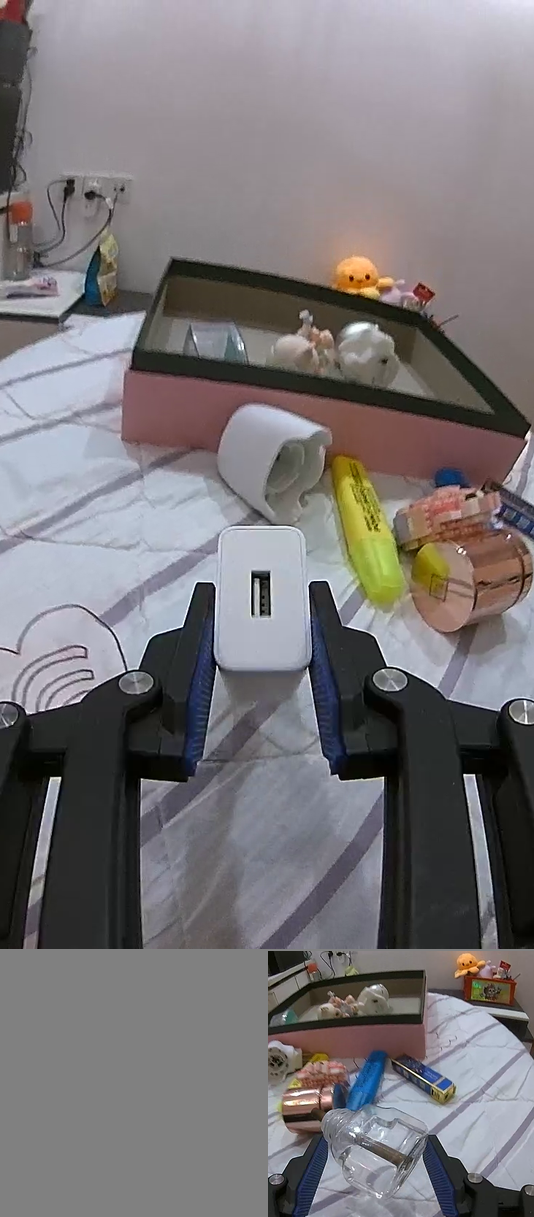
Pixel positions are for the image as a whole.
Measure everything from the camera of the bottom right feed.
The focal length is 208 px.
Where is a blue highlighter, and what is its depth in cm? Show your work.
Location: (368, 1082)
Edges: (357, 1076), (380, 1086)
Size in the image = √((380 - 357)² + (1086 - 1076)²) = 25 px
Actual size ≈ 2.7 cm
Depth = focal length · actual size / size in the image = 208 · 2.7 / 25 = 22.5 cm
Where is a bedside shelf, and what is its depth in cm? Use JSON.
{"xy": [505, 1012], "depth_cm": 91.9}
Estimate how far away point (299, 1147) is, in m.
0.179
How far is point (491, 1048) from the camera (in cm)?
23.5
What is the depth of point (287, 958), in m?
1.129
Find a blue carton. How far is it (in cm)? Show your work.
Location: (423, 1079)
Edges: (416, 1086), (429, 1067)
Size in the image = √((429 - 416)² + (1086 - 1067)²) = 23 px
Actual size ≈ 2.4 cm
Depth = focal length · actual size / size in the image = 208 · 2.4 / 23 = 21.7 cm
